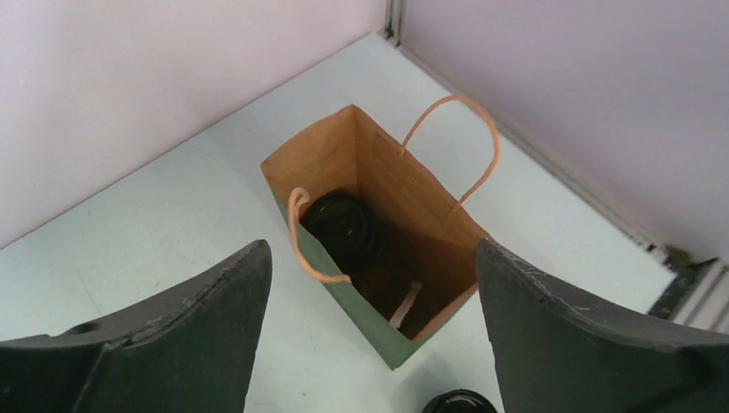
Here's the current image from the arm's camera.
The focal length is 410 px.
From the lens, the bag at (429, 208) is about 407 millimetres away.
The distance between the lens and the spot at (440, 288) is 510 millimetres.
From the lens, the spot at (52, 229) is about 642 millimetres away.
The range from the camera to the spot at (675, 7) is 470 millimetres.
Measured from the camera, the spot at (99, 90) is 555 millimetres away.
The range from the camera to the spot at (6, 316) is 582 millimetres.
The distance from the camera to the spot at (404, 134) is 733 millimetres.
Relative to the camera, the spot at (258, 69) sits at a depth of 721 millimetres.
